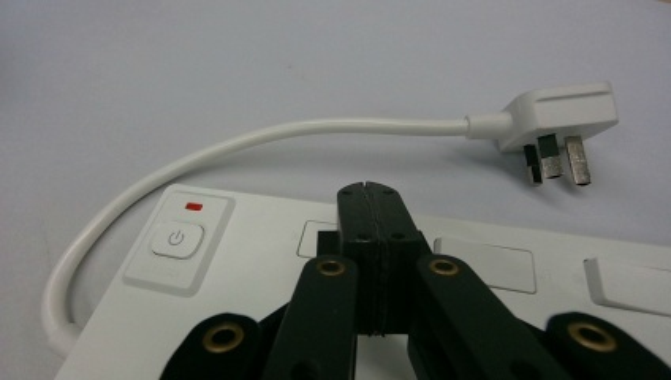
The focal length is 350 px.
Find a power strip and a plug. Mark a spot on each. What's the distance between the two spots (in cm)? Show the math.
Power strip: pixel (225, 246), depth: about 12.0 cm
Plug: pixel (556, 116), depth: about 13.0 cm
Difference in the image plane: about 13.1 cm
Depth difference = 13.0 - 12.0 = 1.0 cm
Distance = sqrt(difference in the image plane^2 + depth difference^2) = sqrt(13.1^2 + 1.0^2) = 13.1 cm
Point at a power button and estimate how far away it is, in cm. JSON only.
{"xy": [178, 236], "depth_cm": 12.1}
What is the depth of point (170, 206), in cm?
13.0
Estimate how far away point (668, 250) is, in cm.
10.4
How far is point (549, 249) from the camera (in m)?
0.11
